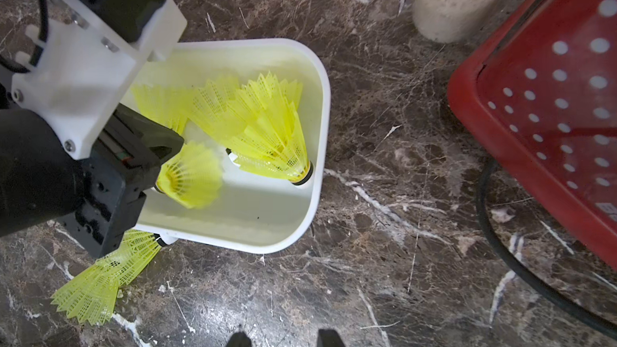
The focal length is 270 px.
> Which direction of camera yaw, right or left, would bring the shuttlecock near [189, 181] closer to the middle of the image?
left
> Suppose a fan blew on the shuttlecock from the side that faces the centre of the picture. Which way would it get pushed, right or left?
left
